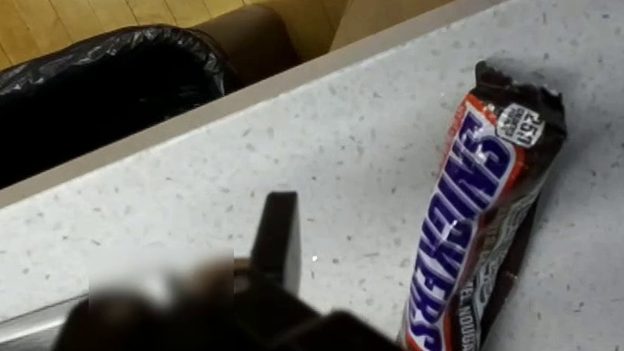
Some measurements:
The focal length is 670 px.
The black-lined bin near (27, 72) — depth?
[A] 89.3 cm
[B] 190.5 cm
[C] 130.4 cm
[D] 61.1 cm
[D] 61.1 cm

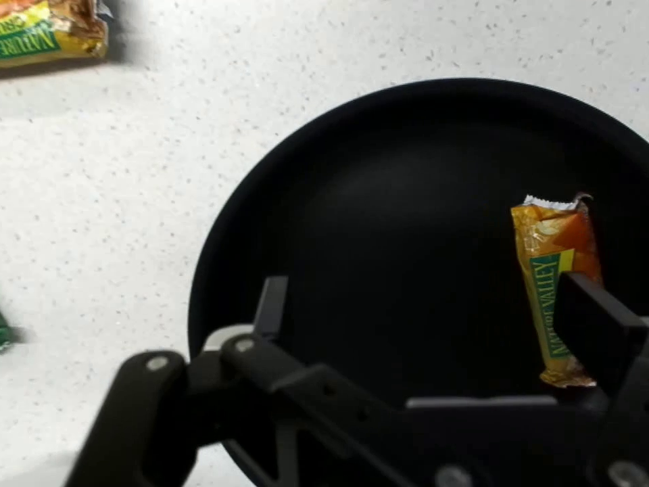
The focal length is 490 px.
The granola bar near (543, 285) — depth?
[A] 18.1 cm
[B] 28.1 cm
[B] 28.1 cm

